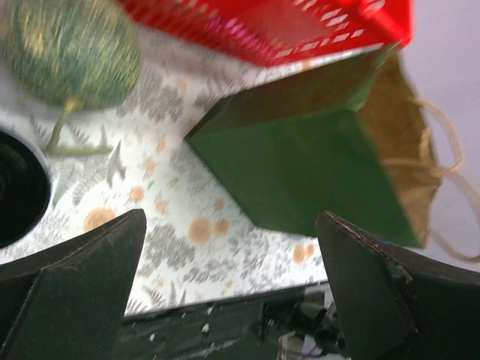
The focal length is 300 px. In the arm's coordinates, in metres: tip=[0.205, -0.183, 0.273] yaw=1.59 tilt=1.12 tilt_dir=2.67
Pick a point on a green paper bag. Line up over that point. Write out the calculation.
Green paper bag: pixel (297, 145)
Where the gripper would land: (76, 205)
Offset right in the picture ~ 0.152 m
Offset up in the picture ~ 0.063 m
Picture right, in the arm's axes = (cos(yaw), sin(yaw)) = (cos(1.59), sin(1.59)) = (-0.019, 1.000)
Picture up, in the arm's axes = (-sin(yaw), cos(yaw)) = (-1.000, -0.019)
Move = offset right * picture right + offset up * picture up = 0.152 * (-0.019, 1.000) + 0.063 * (-1.000, -0.019) = (-0.066, 0.151) m
Goal = tip + move = (0.205, -0.183) + (-0.066, 0.151) = (0.139, -0.032) m
Length of the move = sqrt((-0.066)**2 + 0.151**2) = 0.165 m
Lined up before moving (within 0.02 m)? 0.165 >= 0.02, so no
